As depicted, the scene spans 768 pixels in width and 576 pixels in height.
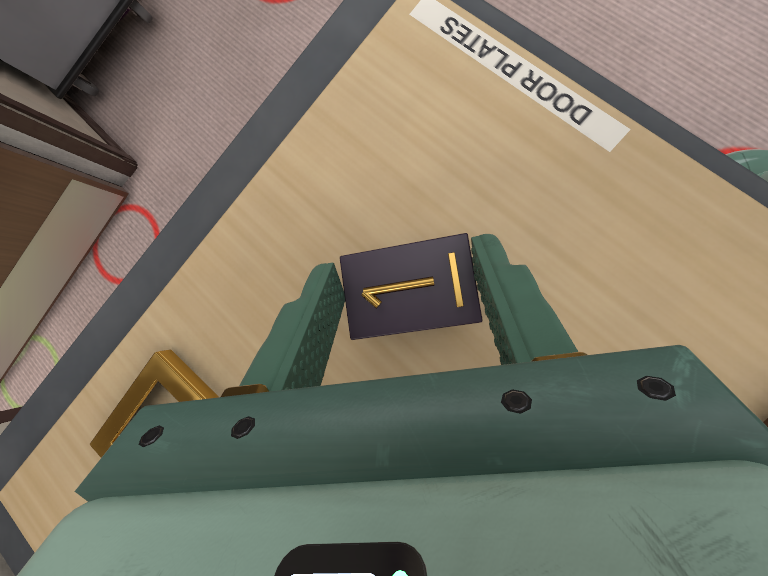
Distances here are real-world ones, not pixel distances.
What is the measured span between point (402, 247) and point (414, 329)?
0.04 m

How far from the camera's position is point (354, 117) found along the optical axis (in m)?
0.22

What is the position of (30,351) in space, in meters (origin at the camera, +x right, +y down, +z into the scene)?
(-1.426, 0.256, 1.371)

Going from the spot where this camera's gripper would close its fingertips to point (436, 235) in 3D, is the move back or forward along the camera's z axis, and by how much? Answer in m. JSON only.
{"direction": "forward", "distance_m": 0.052}

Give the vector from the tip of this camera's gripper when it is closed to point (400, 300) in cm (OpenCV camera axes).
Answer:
(-0.2, 1.4, 0.1)

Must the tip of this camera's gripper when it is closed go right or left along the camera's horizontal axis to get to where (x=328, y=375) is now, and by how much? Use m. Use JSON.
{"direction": "left", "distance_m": 0.044}

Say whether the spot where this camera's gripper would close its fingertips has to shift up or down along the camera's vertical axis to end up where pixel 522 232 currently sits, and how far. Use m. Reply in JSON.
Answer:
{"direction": "up", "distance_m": 0.023}

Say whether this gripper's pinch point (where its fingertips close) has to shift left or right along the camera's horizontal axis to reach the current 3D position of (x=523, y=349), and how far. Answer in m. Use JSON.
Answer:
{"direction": "right", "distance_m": 0.025}

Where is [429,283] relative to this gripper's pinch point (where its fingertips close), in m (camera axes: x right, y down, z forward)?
(0.011, 0.007, -0.003)

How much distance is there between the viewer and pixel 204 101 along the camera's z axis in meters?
1.28

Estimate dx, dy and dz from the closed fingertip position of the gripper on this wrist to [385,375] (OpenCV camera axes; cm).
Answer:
(-0.8, 6.1, 5.3)

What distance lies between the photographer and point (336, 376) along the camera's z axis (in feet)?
0.69

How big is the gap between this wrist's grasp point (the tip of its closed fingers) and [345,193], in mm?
90

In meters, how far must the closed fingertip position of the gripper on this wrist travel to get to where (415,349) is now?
0.07

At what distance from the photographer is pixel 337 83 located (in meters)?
0.22

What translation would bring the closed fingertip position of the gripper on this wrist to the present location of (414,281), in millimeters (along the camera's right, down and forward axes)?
(4, 6, -2)

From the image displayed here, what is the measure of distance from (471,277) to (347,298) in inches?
2.23

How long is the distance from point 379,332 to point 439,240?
0.05m

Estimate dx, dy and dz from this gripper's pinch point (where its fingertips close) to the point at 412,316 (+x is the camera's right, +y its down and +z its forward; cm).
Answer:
(0.4, 2.1, 0.0)

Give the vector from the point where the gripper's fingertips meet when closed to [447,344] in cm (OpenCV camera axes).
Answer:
(2.8, 4.2, 4.7)
